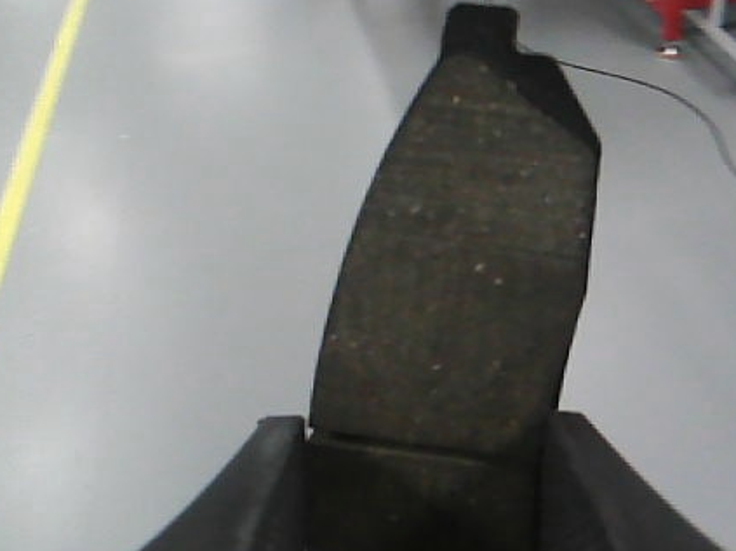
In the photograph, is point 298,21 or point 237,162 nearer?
point 237,162

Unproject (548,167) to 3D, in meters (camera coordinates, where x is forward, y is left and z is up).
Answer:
(0.120, -0.026, 0.015)

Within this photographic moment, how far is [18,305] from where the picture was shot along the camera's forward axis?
6.131ft

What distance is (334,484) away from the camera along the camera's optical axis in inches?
4.89

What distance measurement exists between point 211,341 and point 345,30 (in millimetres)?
1564

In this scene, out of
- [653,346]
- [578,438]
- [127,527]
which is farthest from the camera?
[653,346]

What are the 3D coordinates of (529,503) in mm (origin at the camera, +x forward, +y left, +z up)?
(120, -23, -32)

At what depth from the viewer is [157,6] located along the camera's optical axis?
3.228 metres

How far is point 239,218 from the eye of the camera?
206.0cm

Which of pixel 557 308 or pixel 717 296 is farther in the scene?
pixel 717 296

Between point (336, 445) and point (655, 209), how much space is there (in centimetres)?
195.7

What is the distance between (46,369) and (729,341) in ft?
4.272

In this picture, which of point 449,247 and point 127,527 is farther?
point 127,527

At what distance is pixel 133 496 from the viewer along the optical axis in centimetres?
143.7

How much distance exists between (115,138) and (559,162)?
244.1 centimetres

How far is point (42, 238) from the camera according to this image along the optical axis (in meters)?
2.057

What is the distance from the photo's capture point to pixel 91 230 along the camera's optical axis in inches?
81.61

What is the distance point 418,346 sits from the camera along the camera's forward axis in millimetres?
120

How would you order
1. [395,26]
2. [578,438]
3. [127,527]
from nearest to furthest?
1. [578,438]
2. [127,527]
3. [395,26]

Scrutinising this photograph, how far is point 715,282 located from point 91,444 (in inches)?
48.80

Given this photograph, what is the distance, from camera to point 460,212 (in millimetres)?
119

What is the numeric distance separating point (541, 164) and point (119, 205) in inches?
83.74

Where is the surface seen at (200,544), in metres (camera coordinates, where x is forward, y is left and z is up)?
(0.092, 0.017, -0.028)
